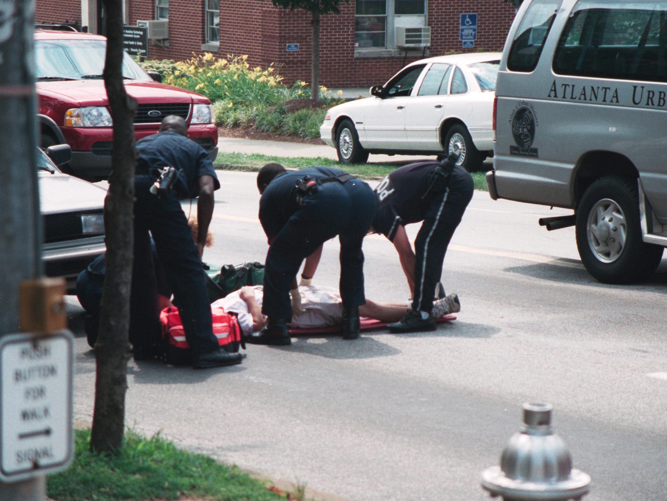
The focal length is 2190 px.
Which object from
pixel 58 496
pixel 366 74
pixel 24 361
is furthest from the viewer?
pixel 366 74

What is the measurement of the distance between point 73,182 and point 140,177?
3.88 m

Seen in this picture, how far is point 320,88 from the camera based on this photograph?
55.9 metres

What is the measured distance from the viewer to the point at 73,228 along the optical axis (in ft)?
55.2

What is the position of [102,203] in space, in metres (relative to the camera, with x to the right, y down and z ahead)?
(-1.82, -0.37, 17.24)

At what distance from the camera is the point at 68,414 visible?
4.79 m

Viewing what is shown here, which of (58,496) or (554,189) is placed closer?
(58,496)

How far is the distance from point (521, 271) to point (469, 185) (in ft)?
16.1

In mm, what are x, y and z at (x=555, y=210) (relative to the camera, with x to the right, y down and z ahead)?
(3098, -558, 30572)

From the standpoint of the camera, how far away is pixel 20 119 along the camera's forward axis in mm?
4553

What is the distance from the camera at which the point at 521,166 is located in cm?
2167

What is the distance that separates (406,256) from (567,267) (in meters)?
5.65

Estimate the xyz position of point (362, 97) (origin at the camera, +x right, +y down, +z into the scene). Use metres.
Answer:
(0.62, -3.31, 47.38)

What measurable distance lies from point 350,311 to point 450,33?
4983 centimetres

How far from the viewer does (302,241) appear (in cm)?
1527

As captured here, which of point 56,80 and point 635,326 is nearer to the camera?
point 635,326

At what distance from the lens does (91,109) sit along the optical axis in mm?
28209

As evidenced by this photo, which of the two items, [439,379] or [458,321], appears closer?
[439,379]

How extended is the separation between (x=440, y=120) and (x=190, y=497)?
88.7ft

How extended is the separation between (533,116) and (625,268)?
203cm

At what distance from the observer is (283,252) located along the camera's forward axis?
15.3m

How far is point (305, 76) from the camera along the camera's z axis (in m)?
61.6

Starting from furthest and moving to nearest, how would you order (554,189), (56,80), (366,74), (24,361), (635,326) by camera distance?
(366,74), (56,80), (554,189), (635,326), (24,361)
